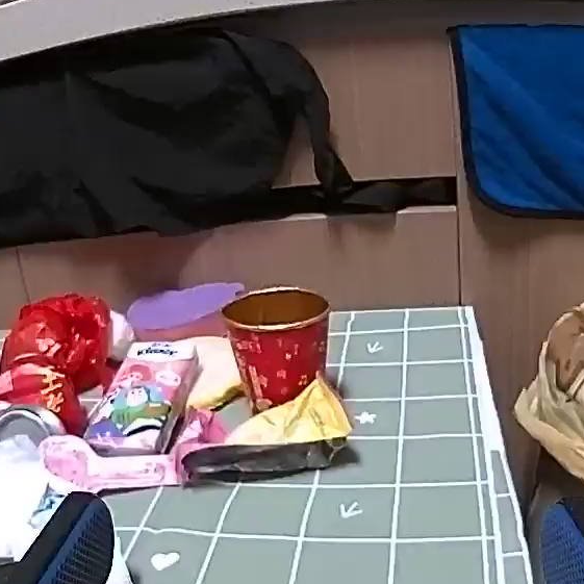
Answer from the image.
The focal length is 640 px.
If this photo were flipped top-to-bottom, on which side would the tissue pack appear, left or right?
A) right B) left
B)
For the shortest reach from an image edge to the tissue pack, should the arm enter from the right or left edge?
A) left B) right
A)
If the black bag seen at 51,151 were slid sideways to the nearer side edge of the photo, which edge would it reach, right or left?
A) left B) right
A)
